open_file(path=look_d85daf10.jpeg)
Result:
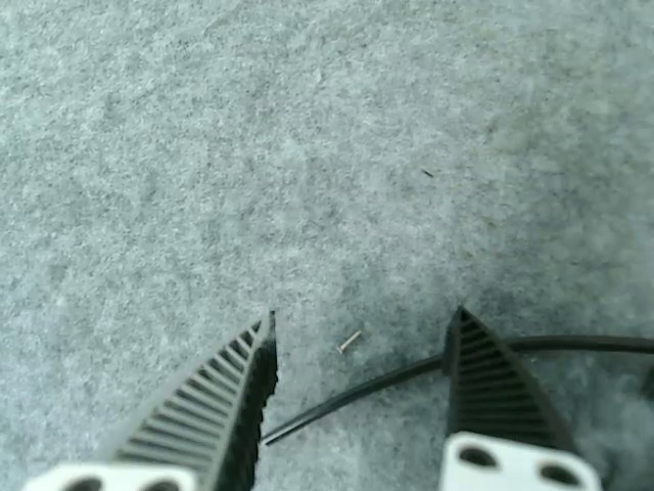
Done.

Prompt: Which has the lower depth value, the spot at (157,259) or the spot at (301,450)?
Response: I'd say the spot at (301,450).

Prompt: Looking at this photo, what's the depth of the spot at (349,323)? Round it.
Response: 6 inches or so.

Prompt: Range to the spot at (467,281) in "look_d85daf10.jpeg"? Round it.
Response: Depth: 6 inches.

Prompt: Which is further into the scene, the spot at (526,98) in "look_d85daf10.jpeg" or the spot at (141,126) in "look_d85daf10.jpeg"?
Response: I'd go with the spot at (141,126) in "look_d85daf10.jpeg".

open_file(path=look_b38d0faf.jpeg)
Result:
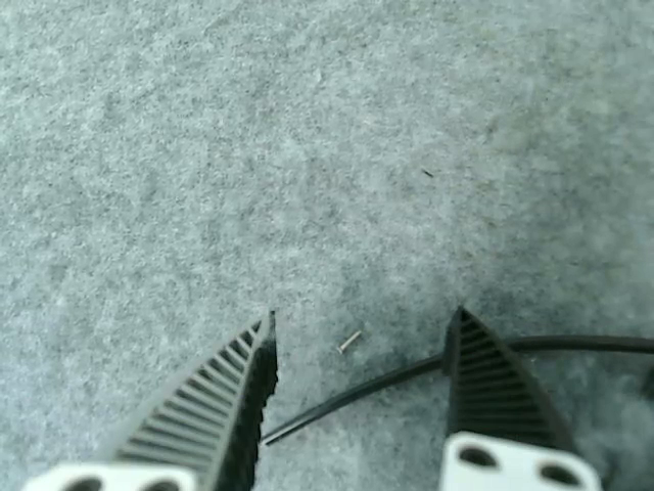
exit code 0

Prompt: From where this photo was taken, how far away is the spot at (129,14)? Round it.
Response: Roughly 8 inches from the viewpoint.

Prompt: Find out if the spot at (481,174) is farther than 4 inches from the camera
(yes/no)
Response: yes

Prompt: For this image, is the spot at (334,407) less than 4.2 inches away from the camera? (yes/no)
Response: no

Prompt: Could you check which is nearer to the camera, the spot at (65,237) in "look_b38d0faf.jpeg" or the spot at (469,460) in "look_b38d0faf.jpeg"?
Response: It looks like the spot at (469,460) in "look_b38d0faf.jpeg" is nearer.

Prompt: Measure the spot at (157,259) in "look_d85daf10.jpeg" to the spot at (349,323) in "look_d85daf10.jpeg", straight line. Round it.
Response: 3 inches or so.

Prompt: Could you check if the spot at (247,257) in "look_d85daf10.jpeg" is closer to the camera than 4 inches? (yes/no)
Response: no

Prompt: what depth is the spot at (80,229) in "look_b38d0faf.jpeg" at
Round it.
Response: About 7 inches.

